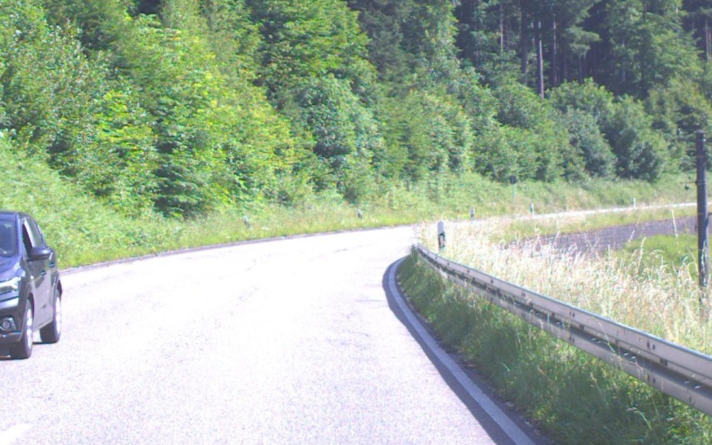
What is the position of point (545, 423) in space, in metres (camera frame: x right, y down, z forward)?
(1.39, 1.46, 16.32)

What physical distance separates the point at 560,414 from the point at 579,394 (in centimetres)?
24

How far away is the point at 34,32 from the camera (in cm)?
6728

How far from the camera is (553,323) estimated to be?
21.2m

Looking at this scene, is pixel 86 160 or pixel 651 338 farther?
pixel 86 160

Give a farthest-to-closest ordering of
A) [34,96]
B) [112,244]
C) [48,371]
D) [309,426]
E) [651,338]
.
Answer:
[34,96] → [112,244] → [48,371] → [309,426] → [651,338]

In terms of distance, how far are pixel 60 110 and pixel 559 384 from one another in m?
51.1

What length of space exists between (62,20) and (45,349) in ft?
167

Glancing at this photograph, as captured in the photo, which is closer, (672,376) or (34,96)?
(672,376)

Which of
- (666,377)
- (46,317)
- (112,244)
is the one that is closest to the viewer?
(666,377)

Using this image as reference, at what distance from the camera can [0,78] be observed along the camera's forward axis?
60.2 m

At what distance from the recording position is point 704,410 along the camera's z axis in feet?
43.1

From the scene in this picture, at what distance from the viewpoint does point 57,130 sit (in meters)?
67.3

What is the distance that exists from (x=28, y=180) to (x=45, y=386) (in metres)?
35.3

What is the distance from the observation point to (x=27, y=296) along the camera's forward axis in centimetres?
2267

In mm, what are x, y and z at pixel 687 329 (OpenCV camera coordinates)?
(1975, 636, 13363)

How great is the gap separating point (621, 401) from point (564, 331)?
6.17 meters

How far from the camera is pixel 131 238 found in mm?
60720

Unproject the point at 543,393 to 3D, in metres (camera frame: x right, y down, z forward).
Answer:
(1.43, 1.30, 17.04)

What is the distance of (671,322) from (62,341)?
11680mm

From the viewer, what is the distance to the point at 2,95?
6046 centimetres

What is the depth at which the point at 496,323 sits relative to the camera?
23.8 meters

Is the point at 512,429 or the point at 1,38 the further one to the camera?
the point at 1,38
